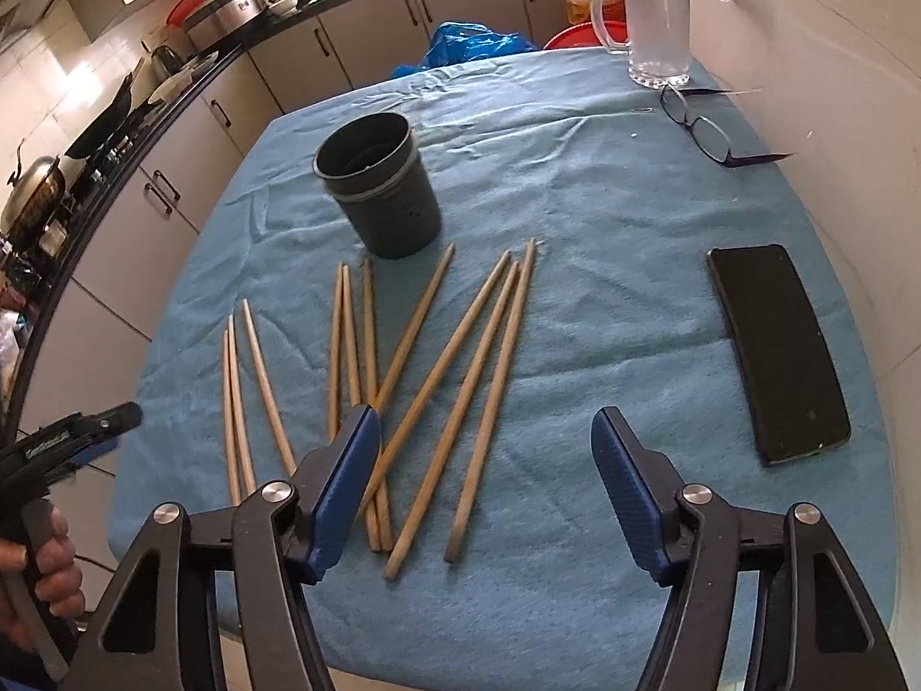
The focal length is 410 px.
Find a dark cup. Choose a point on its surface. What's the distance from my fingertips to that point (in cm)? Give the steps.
Where the fingertips would meet: at (488, 418), depth ≈ 12.9 cm
Dark cup: at (405, 203), depth ≈ 29.6 cm
Forward = object depth - fingertip depth = 29.6 - 12.9 = 16.7 cm
Right of the fingertips ≈ -6.1 cm
Down from the fingertips ≈ -11.5 cm
Total distance = √(forward² + right² + down²) = √(16.7² + (-6.1)² + (-11.5)²) = 21.2 cm
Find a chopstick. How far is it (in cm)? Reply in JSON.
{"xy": [497, 390], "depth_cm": 25.2}
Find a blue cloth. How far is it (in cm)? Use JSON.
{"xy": [548, 147], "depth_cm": 37.7}
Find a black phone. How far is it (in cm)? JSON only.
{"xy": [793, 390], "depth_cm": 19.8}
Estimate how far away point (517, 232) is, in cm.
32.6
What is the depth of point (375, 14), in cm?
113.5
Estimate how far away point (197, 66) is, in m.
1.022
